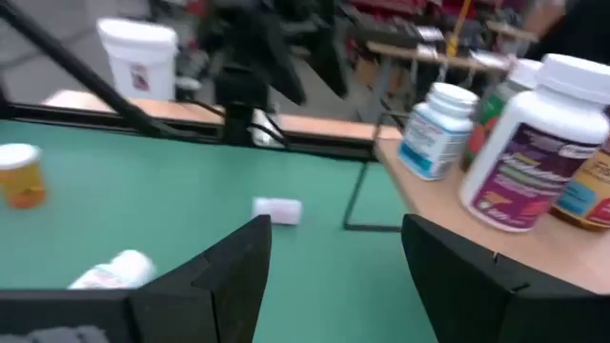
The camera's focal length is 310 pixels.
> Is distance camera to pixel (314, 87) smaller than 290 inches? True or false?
True.
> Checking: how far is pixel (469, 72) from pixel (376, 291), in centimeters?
Approximately 246.1 centimeters.
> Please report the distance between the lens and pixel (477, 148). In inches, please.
Approximately 11.8 inches.
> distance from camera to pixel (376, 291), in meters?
Approximately 0.357 meters.
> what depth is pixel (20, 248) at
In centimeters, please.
Approximately 31.7 centimeters.
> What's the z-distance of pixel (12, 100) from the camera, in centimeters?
Approximately 47.7 centimeters.
